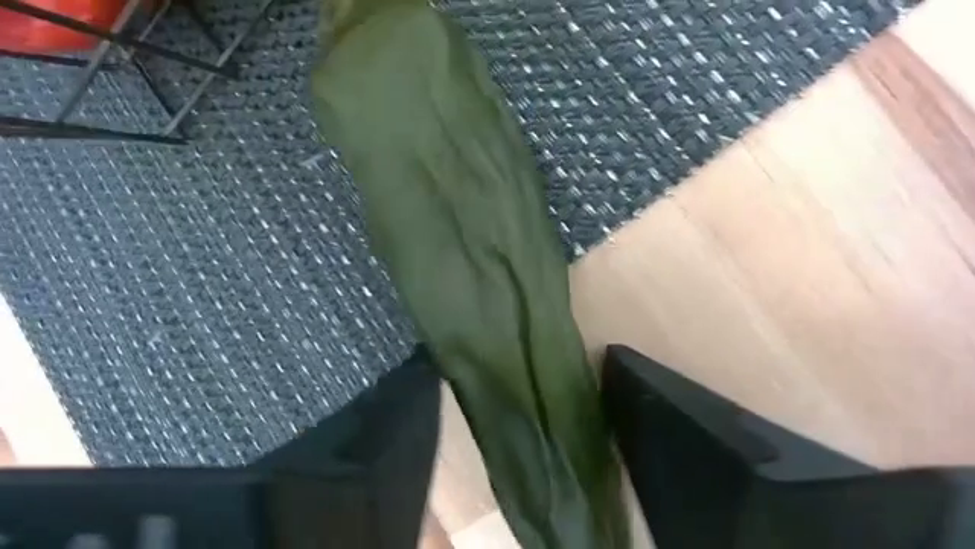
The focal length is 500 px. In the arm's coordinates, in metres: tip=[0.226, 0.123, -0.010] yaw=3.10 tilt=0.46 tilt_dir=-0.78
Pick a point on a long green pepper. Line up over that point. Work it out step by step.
Long green pepper: at (459, 260)
Where the gripper would land: (528, 362)
Offset right in the picture ≈ -0.013 m
Offset up in the picture ≈ 0.022 m
Picture right, in the arm's axes = (cos(yaw), sin(yaw)) = (cos(3.10), sin(3.10)) = (-0.999, 0.042)
Picture up, in the arm's axes = (-sin(yaw), cos(yaw)) = (-0.042, -0.999)
Move = offset right * picture right + offset up * picture up = -0.013 * (-0.999, 0.042) + 0.022 * (-0.042, -0.999) = (0.012, -0.023) m
Goal = tip + move = (0.226, 0.123) + (0.012, -0.023) = (0.238, 0.100) m
Length of the move = sqrt(0.012^2 + (-0.023)^2) = 0.026 m
Lined up before the move (within 0.02 m)? 0.026 >= 0.02, so no
